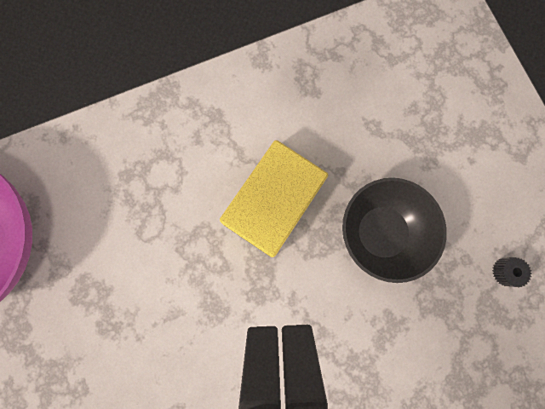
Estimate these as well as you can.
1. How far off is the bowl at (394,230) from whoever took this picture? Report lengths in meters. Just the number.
0.379
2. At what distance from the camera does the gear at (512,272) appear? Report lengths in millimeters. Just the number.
363
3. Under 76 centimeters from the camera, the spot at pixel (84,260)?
Yes
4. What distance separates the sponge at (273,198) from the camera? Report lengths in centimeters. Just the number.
35.6
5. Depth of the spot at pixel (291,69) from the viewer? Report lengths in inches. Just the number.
16.0
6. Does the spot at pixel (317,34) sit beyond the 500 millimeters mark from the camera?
No
